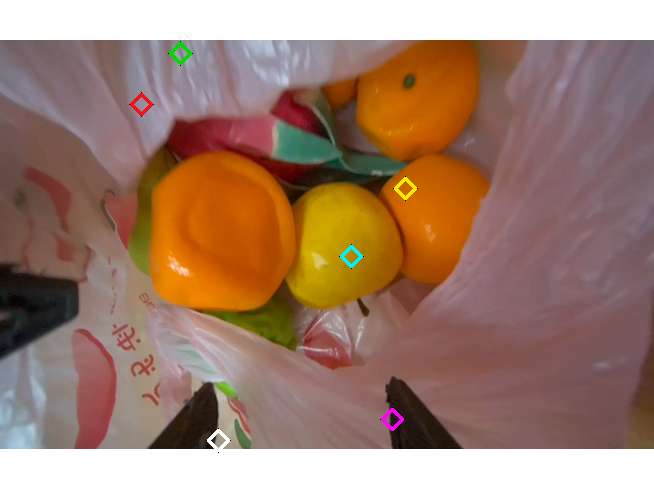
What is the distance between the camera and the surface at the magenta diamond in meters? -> ~0.09 meters
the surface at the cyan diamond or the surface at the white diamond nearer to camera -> the surface at the cyan diamond
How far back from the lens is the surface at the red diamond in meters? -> ~0.09 meters
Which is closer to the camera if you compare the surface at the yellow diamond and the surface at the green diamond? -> the surface at the green diamond
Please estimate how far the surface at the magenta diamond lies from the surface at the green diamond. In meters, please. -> ~0.13 meters
